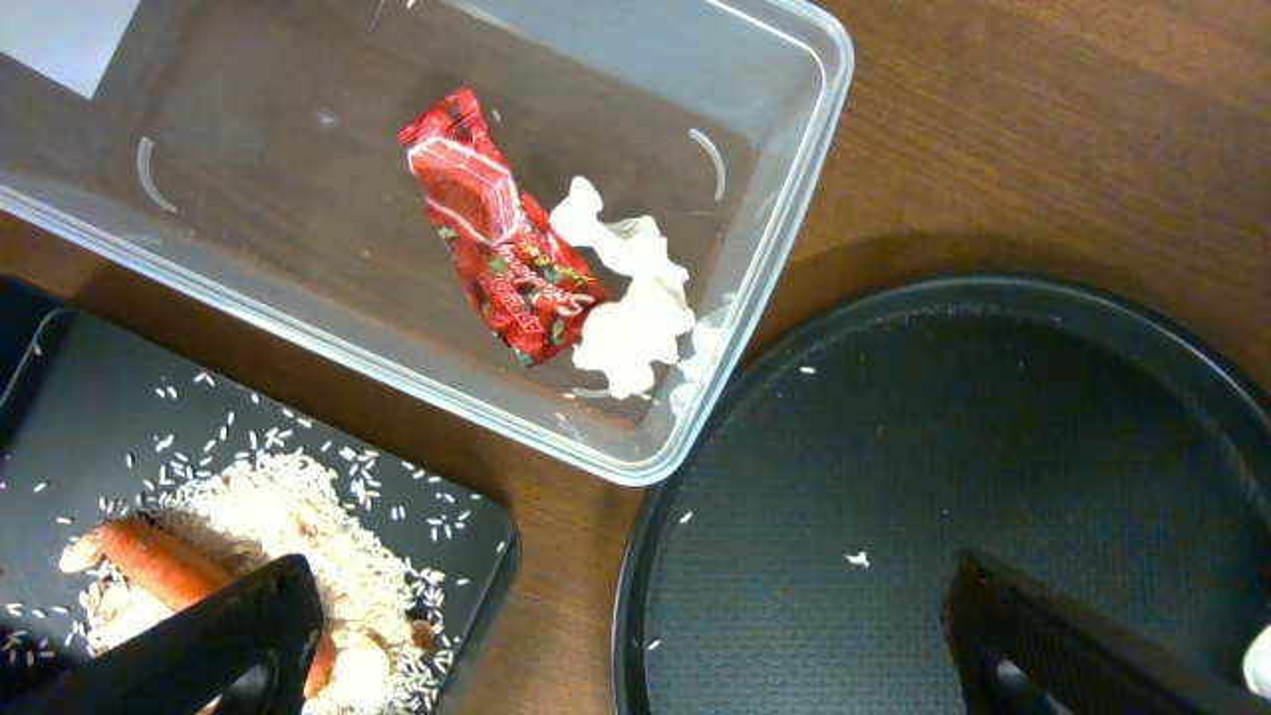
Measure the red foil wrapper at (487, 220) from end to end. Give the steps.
True size ≈ 12.8 cm
Edges: (419, 120), (570, 343)
Apparent size = √((570 - 419)² + (343 - 120)²) = 269 px
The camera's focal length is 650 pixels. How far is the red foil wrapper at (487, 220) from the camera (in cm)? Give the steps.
Distance from the camera = focal length × true size / apparent size = 650 × 12.8 / 269 = 30.9 cm
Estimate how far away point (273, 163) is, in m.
0.318
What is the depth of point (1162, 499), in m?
0.327
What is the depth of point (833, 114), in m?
0.232
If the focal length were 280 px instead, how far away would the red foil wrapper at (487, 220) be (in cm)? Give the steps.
Distance from the camera = focal length × true size / apparent size = 280 × 12.8 / 269 = 13.3 cm
